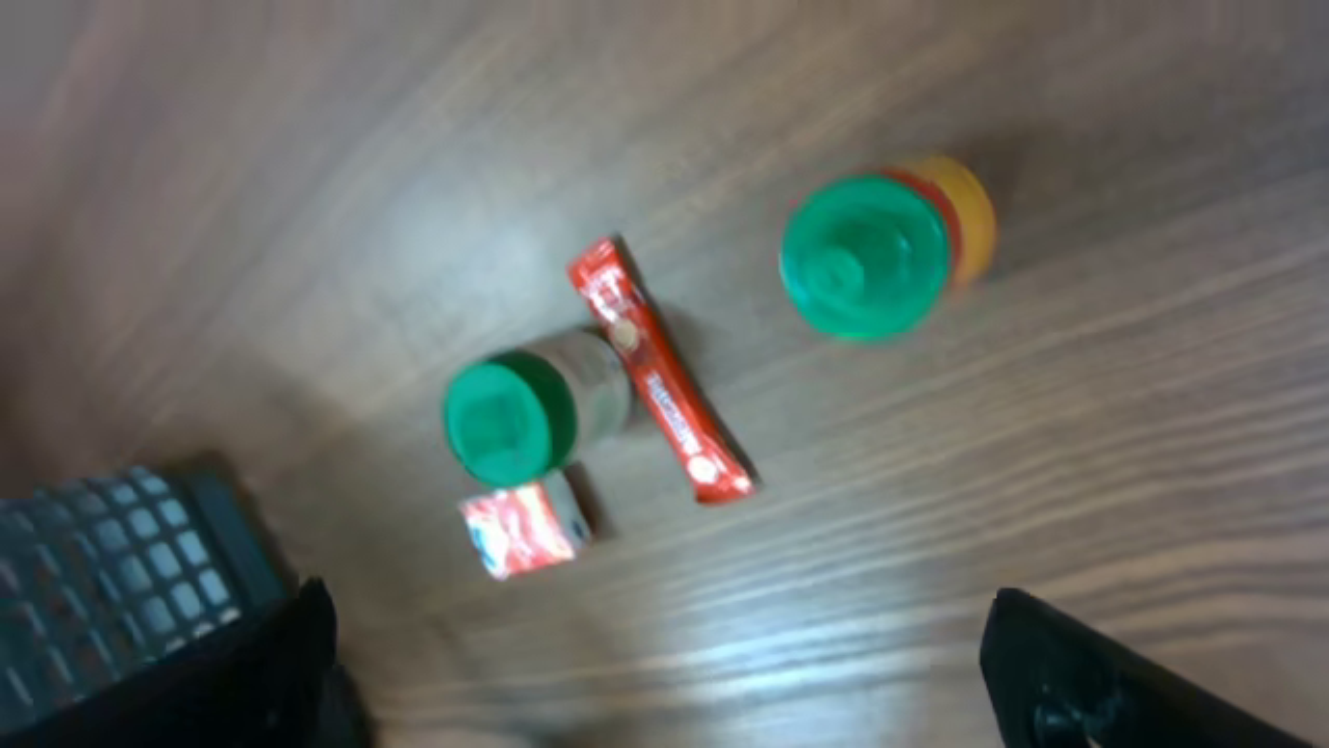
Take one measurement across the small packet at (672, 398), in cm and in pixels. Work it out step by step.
True span ≈ 15.5 cm
Endpoints: (588, 249), (729, 499)
Span in the image = √((729 - 588)² + (499 - 249)²) = 287 px
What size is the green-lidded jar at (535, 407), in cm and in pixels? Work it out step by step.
True span ≈ 9.7 cm
Endpoints: (449, 446), (622, 369)
Span in the image = √((622 - 449)² + (446 - 369)²) = 189 px
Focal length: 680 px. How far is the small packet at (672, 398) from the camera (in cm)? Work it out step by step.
Distance from the camera = focal length · true span / span in the image = 680 · 15.5 / 287 = 36.7 cm
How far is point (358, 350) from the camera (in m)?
0.475
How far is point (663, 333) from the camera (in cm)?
36.5
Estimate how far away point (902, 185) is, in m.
0.163
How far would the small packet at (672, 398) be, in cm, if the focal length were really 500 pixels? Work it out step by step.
Distance from the camera = focal length · true span / span in the image = 500 · 15.5 / 287 = 27.0 cm
